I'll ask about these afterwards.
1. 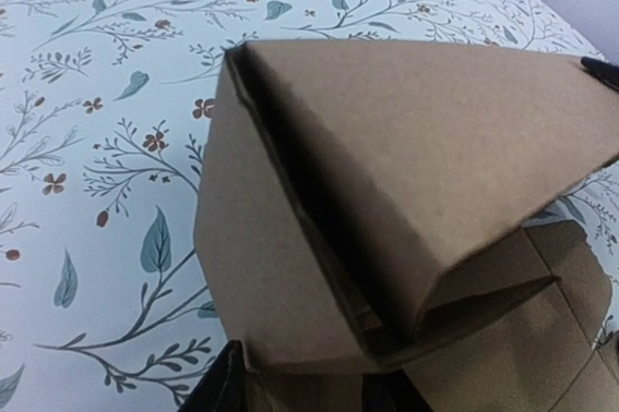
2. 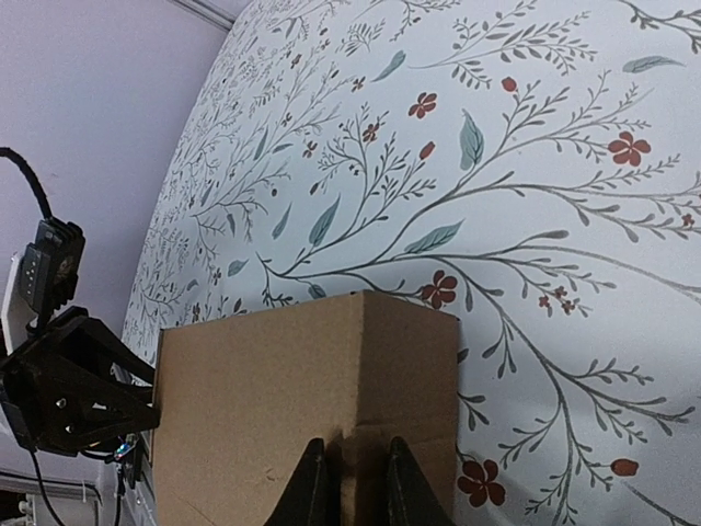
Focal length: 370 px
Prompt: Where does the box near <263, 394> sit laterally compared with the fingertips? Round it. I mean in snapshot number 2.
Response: 3 centimetres to the left, roughly.

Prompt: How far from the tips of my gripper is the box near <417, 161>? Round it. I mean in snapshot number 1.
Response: It measures 7 centimetres.

